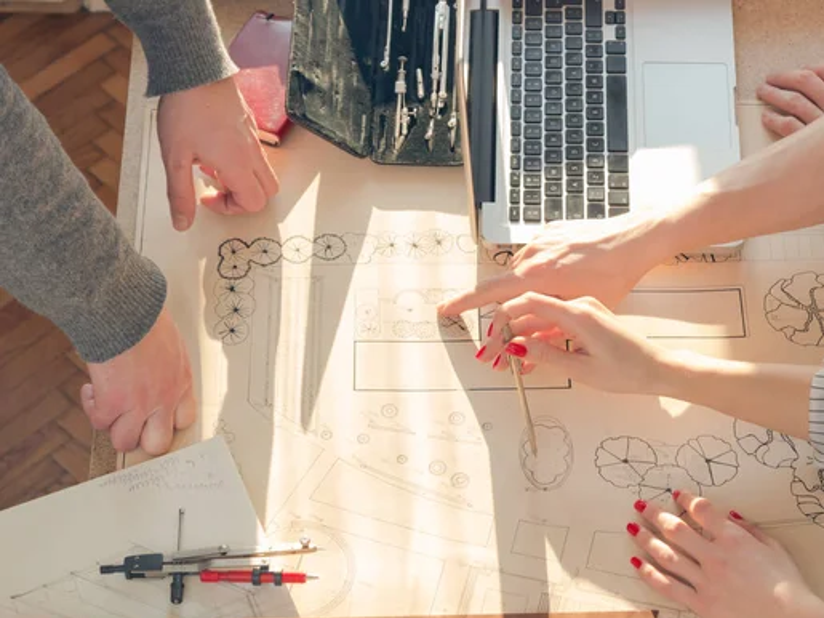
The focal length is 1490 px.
Physically, the drafting compass at 215,565 is about 0.6 ft in length.
Looking through the camera, the pencil is about 4.1 ft away.
The real-world length of the red-handled pen comes to approximately 0.3 ft.
